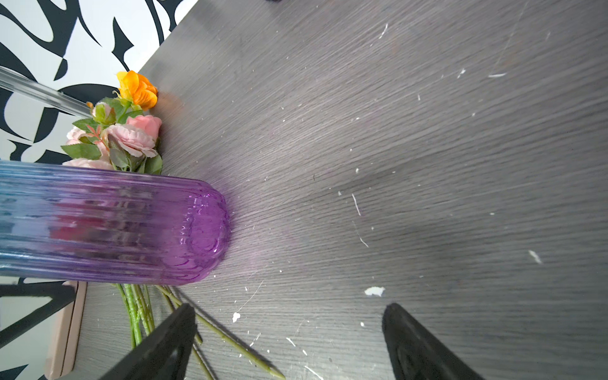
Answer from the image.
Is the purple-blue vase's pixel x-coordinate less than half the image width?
Yes

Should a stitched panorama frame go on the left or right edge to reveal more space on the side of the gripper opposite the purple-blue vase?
Right

